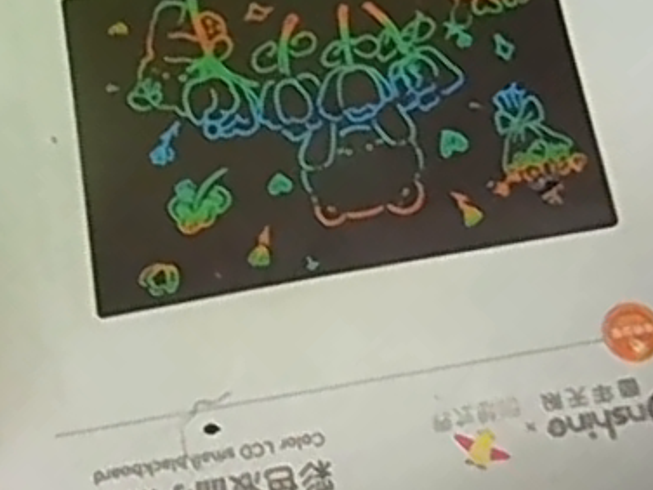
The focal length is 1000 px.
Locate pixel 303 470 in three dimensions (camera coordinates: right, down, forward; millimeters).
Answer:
(-9, 86, 390)

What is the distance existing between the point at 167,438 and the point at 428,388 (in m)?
0.10

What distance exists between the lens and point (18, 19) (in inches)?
17.09

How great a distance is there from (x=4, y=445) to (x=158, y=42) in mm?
181

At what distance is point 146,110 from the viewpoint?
1.395 feet

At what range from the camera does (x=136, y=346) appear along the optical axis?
1.329ft

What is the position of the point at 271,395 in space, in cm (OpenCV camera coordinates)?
(-2.2, 5.9, 39.7)

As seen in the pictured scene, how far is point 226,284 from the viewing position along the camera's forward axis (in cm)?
40.8

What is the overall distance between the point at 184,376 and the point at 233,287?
4.0 centimetres

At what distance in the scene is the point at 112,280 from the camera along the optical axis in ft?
1.35

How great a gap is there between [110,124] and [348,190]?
10.7 cm

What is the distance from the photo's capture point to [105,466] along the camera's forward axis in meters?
0.39

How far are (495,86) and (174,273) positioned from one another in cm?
15.7

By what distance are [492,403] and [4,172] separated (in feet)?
0.73

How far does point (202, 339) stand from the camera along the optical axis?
1.324 feet

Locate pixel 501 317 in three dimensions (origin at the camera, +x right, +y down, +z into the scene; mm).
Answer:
(69, 28, 401)

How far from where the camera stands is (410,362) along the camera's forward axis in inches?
15.64

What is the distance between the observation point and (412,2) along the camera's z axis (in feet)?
1.41
